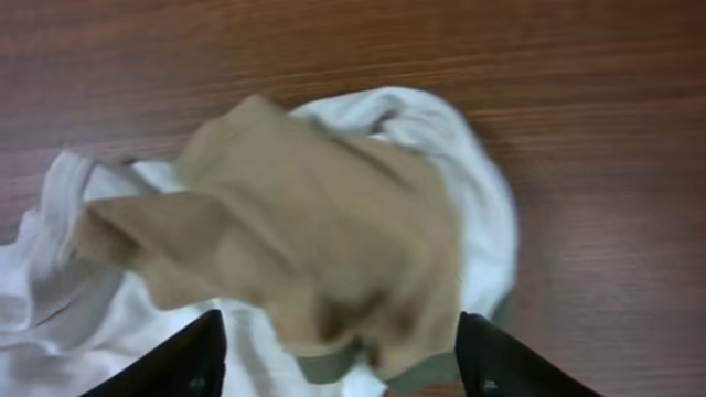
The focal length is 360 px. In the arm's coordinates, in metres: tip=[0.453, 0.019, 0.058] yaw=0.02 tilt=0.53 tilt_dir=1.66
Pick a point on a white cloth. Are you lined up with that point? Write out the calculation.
White cloth: at (82, 321)
Spot straight below the gripper: (352, 309)
Gap right in the picture ≈ -0.115 m
Gap up in the picture ≈ -0.012 m
Picture right, in the arm's axes = (cos(yaw), sin(yaw)) = (cos(0.02), sin(0.02)) = (1.000, 0.020)
Picture up, in the arm's axes = (-sin(yaw), cos(yaw)) = (-0.020, 1.000)
Move = gap right × picture right + gap up × picture up = -0.115 × (1.000, 0.020) + (-0.012) × (-0.020, 1.000) = (-0.115, -0.014) m
Target = tip + move = (0.453, 0.019) + (-0.115, -0.014) = (0.338, 0.005) m
Distance to move = √((-0.115)² + (-0.014)²) = 0.116 m
Lined up (within 0.02 m)? 0.116 ≥ 0.02, so no
